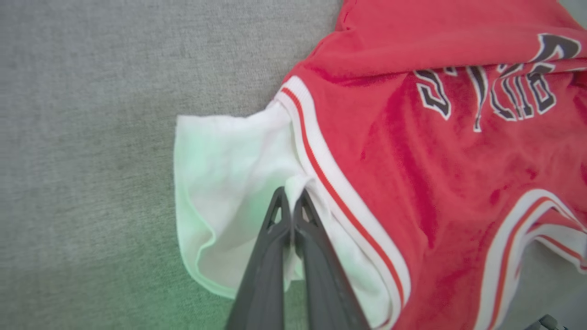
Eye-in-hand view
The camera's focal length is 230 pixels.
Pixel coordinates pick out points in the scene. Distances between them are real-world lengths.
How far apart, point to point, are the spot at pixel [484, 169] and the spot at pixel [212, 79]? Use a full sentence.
The spot at pixel [484, 169] and the spot at pixel [212, 79] are 16.2 cm apart.

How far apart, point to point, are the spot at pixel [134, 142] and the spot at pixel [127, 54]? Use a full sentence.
The spot at pixel [134, 142] and the spot at pixel [127, 54] are 4.6 cm apart.

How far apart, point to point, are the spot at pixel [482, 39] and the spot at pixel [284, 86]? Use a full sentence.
The spot at pixel [482, 39] and the spot at pixel [284, 86] are 12.9 cm apart.

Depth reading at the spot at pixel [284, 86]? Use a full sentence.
In this image, the depth of the spot at pixel [284, 86] is roughly 11.0 cm.

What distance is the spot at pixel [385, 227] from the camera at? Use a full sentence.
The spot at pixel [385, 227] has a depth from the camera of 10.7 cm.

